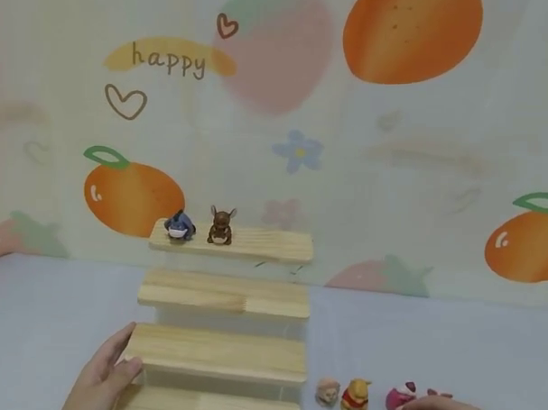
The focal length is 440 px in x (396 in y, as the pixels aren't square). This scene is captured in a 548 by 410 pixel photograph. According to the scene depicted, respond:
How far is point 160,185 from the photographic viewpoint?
0.627 meters

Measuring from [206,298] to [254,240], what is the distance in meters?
0.095

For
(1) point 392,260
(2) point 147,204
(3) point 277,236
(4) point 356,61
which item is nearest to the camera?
(4) point 356,61

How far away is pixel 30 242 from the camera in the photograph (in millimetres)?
733

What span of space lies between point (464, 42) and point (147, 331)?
1.695 feet

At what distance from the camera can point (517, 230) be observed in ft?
2.208

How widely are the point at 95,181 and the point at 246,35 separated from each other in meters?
0.336

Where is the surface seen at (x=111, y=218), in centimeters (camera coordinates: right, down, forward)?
(-26.0, 2.5, 68.1)

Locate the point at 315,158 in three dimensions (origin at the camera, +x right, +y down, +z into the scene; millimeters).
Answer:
(55, -70, 592)

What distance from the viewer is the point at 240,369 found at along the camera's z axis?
1.641 ft

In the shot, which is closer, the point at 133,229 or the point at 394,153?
the point at 394,153

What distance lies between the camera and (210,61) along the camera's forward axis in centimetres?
50.0

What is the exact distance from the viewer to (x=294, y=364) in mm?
516

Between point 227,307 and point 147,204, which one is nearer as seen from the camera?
point 227,307

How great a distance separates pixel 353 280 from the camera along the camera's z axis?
2.517ft

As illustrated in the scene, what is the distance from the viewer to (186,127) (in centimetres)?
56.2

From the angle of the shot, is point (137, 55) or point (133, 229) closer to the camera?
point (137, 55)

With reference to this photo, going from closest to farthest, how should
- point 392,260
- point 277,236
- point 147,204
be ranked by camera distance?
point 277,236 → point 147,204 → point 392,260

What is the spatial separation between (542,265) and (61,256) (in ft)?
2.531

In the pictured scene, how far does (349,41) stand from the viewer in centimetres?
47.7

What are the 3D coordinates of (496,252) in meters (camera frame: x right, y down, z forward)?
(0.331, 0.076, 0.699)

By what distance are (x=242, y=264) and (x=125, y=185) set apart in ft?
0.779

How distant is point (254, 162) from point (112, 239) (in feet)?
0.963
